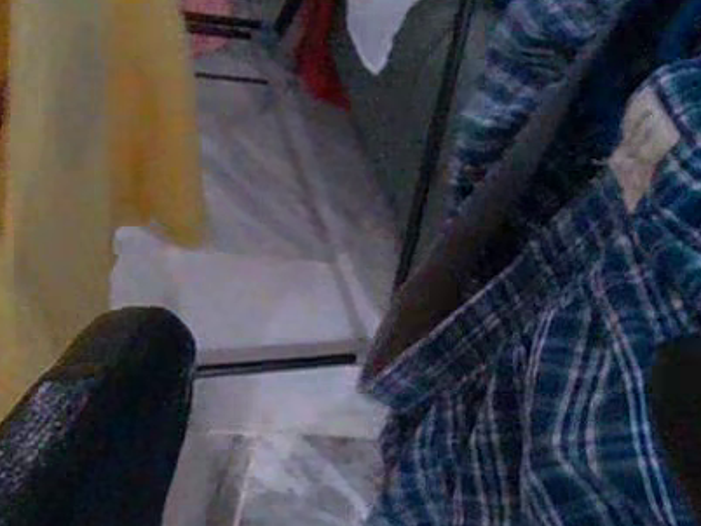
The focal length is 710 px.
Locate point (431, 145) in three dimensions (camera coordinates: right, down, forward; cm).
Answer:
(9.7, -13.9, 85.5)

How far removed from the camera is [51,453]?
2.52 inches

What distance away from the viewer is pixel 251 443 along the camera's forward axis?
903 mm

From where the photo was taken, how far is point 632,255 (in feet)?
0.719

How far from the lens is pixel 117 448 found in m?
0.071

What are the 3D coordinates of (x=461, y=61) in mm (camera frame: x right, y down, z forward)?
(137, -247, 889)

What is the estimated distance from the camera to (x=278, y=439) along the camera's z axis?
915 millimetres

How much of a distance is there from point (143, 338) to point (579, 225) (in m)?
0.194

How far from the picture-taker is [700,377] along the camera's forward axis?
0.083 meters

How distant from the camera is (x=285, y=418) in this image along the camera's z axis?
36.88 inches

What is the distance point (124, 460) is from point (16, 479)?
0.043ft

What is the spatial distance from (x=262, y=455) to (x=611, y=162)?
2.439 ft

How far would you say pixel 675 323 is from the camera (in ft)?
0.651

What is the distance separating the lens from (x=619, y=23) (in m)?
0.245

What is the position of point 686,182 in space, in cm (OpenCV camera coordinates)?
(9.9, -2.4, 20.7)
